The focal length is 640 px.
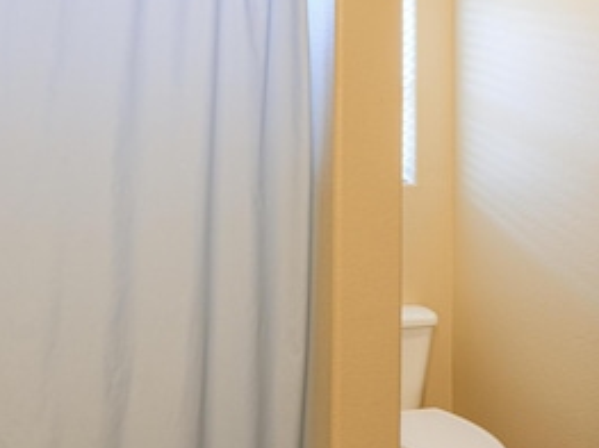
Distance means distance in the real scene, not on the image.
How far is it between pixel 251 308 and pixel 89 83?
0.63m

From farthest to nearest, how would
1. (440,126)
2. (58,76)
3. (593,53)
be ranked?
(440,126) > (593,53) > (58,76)

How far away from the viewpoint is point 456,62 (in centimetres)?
261

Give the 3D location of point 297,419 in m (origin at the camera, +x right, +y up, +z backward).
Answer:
(-0.01, -0.46, -1.57)

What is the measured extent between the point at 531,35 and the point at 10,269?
73.0 inches

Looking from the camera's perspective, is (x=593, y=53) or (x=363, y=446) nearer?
(x=363, y=446)

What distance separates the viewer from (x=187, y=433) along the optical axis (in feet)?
4.86

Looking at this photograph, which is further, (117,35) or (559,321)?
(559,321)

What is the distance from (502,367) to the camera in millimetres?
2434

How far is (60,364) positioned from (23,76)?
2.01 ft

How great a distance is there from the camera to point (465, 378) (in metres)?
2.62

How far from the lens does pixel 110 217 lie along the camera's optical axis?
139 centimetres

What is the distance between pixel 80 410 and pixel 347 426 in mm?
575

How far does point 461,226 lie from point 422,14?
2.86 feet

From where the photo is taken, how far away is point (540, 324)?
2.26m

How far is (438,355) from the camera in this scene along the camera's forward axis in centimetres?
268

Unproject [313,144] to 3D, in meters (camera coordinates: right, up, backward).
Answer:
(0.03, 0.20, -1.54)

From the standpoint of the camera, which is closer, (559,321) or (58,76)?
(58,76)

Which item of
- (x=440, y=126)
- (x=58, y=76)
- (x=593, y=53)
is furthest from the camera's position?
(x=440, y=126)

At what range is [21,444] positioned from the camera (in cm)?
134

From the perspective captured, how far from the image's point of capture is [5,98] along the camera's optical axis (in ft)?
4.23

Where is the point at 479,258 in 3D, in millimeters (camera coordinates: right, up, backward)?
(685, -120, -2524)

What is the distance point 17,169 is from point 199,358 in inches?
22.9
